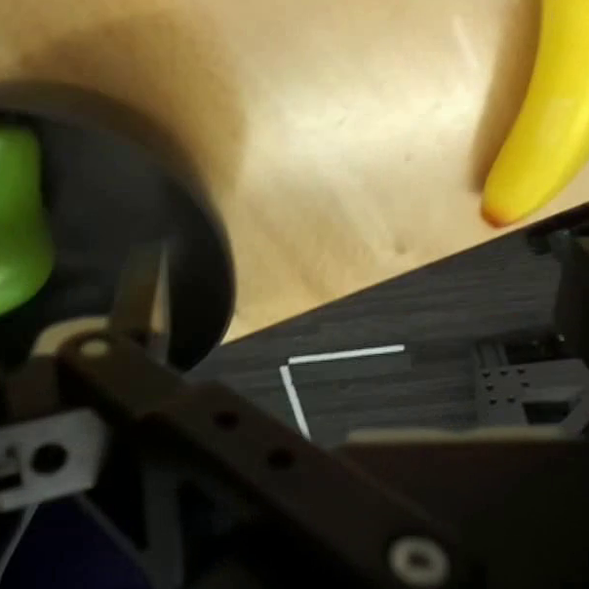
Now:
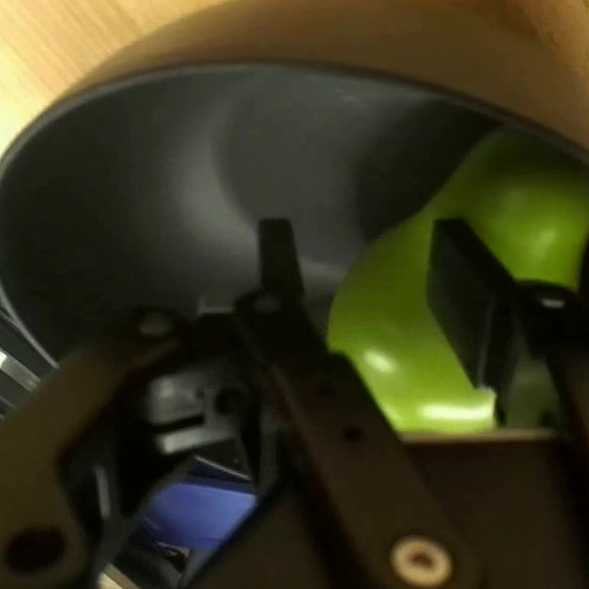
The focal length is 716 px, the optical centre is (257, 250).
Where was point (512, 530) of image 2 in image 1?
on the gripper
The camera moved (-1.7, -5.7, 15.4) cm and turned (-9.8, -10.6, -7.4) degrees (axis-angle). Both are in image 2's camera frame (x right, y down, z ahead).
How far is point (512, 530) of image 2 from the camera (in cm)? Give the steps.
Same point in image 1: it moves with the camera, so can't triangulate
Depth by eye ~ 8.0 cm
